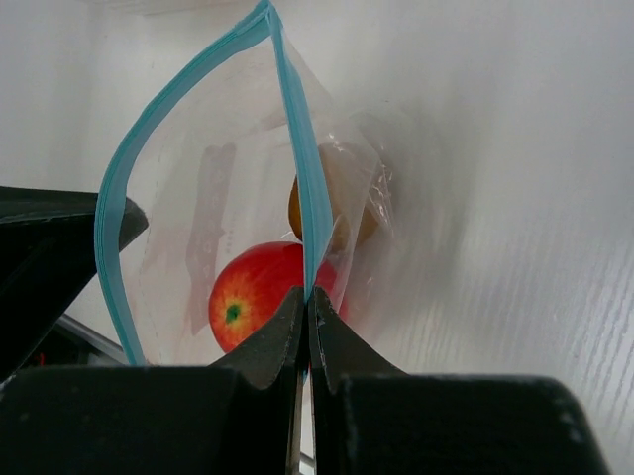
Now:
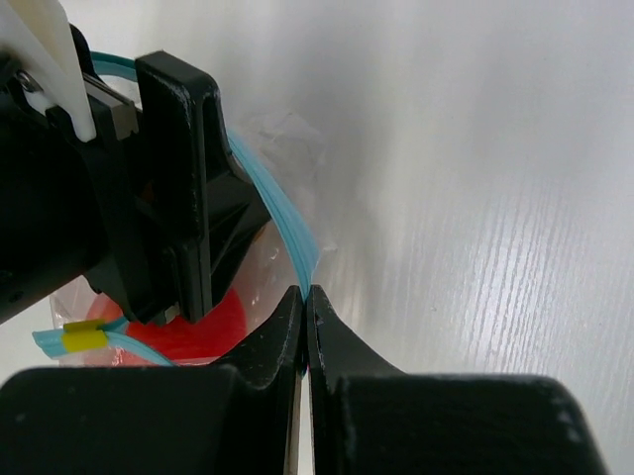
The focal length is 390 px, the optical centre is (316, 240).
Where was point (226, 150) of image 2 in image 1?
moved
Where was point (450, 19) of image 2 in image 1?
[616, 53]
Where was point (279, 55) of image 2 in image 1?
[422, 91]
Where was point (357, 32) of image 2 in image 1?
[505, 68]
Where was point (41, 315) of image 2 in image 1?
[186, 308]
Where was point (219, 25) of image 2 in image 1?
[365, 61]
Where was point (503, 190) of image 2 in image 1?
out of view
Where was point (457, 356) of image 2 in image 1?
[593, 411]
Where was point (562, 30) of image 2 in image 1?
out of view
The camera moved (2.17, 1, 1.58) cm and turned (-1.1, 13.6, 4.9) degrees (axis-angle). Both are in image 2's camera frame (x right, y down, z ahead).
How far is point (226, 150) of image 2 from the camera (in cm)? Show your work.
In image 1: it moved, so can't triangulate
Depth by eye ≈ 12.4 cm
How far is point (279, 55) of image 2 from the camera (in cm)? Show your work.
In image 1: (422, 91)
Lens distortion: small
Corrected for the turn = (422, 91) rotated by (1.1, -13.6, -4.9) degrees = (315, 83)
Shift in x = 315 − 279 = 36 px
Pixels from centre = 315 − 316 = -1 px
Depth = (focal length × move right − pixels from centre × move ahead) / shift = (390 × 2.17 − (-1) × 1.58) / 36 = (846.3 − (-1.58)) / 36 = 847.88 / 36 = 23.6 cm
